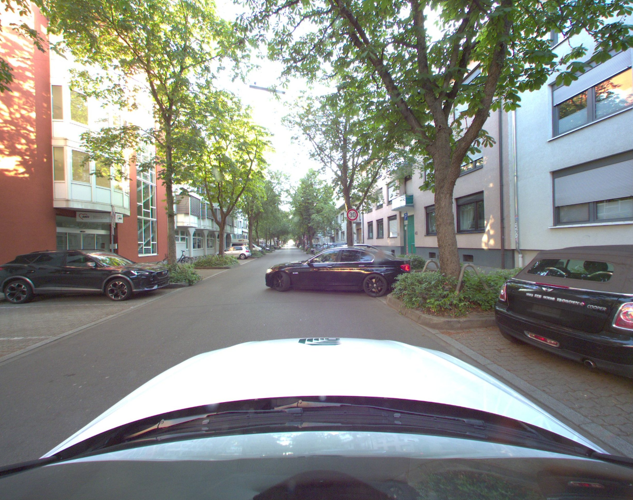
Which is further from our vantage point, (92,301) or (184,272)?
(184,272)

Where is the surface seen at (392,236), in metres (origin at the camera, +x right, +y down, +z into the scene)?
(6.92, -1.23, 22.87)

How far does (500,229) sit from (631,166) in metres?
4.48

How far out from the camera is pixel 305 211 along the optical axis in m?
40.4

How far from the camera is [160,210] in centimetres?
2120

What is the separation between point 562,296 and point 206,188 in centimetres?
1903

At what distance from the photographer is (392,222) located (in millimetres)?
22925

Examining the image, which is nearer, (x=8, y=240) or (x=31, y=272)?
(x=31, y=272)

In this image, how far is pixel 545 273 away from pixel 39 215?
17.1 m

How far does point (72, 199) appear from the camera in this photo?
39.1 ft

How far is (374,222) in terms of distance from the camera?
2749cm

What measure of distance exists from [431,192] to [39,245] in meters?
20.4

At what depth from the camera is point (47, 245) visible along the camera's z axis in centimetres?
1137

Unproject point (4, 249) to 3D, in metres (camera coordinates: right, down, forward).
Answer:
(-12.02, -0.03, 9.70)

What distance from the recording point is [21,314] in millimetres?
6156

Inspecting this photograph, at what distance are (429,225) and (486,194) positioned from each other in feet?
18.3

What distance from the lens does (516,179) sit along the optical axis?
9.89 m

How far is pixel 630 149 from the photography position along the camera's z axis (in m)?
6.68

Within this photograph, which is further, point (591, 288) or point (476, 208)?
point (476, 208)

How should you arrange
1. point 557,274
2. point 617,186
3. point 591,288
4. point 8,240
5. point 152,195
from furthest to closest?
point 152,195 → point 8,240 → point 617,186 → point 557,274 → point 591,288

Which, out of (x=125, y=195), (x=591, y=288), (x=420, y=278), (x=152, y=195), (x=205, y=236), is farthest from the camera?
(x=205, y=236)

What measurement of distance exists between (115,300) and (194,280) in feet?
10.1

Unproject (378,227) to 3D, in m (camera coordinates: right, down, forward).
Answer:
(6.63, -2.42, 26.74)
